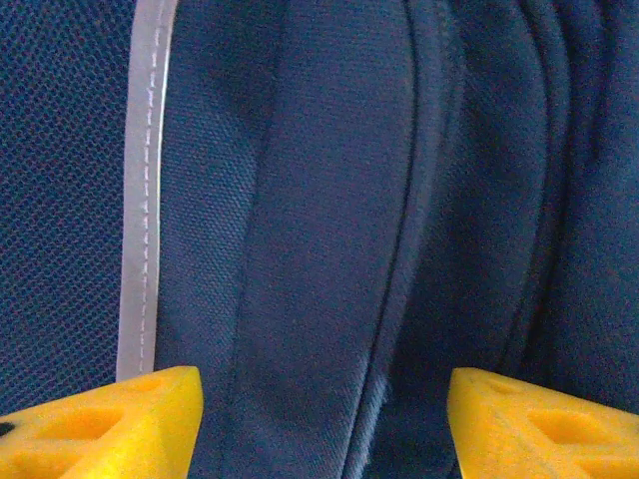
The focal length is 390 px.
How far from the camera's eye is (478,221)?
0.300 feet

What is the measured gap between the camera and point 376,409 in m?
0.097

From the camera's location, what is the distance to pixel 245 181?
0.336ft

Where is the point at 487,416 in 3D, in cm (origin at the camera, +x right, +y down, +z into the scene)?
(3.1, 3.3, 7.1)

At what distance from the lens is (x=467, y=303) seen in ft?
0.320

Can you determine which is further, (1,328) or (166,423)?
(1,328)

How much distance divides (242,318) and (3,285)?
0.225 feet

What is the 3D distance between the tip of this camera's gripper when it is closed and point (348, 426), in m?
0.018

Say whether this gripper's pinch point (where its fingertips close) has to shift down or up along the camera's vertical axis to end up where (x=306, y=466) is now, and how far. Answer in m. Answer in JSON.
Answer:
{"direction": "down", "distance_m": 0.030}

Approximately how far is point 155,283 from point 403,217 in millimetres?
71

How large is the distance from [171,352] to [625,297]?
0.112 meters

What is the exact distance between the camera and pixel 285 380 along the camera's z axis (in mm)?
104

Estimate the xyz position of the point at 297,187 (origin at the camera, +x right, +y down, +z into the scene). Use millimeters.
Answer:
(-6, -13, 97)

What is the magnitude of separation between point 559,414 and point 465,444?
2.0 centimetres

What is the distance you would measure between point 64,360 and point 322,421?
0.253 feet

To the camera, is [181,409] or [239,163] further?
[239,163]

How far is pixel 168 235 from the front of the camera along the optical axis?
0.107m

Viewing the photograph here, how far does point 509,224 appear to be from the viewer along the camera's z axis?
0.090 m

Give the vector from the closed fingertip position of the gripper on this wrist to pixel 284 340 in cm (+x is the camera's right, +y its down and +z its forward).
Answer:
(-1.0, -0.3, 0.8)

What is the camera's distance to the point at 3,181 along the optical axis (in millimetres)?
106

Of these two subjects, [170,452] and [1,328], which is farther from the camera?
[1,328]

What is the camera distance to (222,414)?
0.364ft

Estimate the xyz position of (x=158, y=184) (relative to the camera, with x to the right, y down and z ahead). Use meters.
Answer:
(-0.043, -0.015, 0.105)

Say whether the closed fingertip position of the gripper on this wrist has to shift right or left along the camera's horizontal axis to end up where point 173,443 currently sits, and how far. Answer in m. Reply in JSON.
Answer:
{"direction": "left", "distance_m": 0.030}

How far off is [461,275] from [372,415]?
4.1 cm
